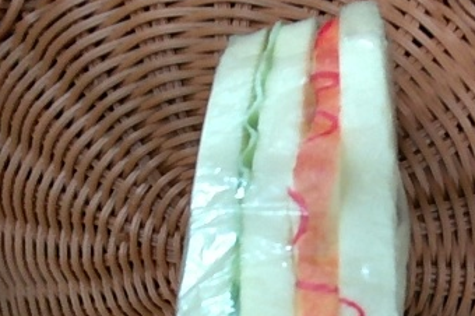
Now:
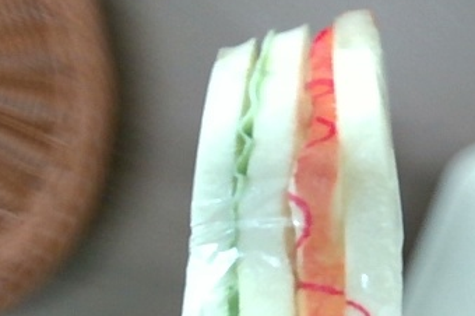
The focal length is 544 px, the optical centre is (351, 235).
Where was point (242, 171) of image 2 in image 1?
moved
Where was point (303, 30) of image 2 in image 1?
moved
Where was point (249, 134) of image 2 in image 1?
moved
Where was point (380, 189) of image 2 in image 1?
moved
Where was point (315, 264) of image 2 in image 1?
moved
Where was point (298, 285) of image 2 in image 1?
moved
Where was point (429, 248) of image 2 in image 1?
out of view
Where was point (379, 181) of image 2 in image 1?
moved
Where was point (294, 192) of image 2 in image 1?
moved
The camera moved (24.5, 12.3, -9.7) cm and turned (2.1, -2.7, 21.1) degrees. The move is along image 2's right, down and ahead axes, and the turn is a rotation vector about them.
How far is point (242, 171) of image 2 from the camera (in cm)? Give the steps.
Same point in image 1: it moved, so can't triangulate
Depth ≈ 13.7 cm
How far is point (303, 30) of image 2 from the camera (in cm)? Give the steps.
Same point in image 1: it moved, so can't triangulate
Depth ≈ 16.2 cm
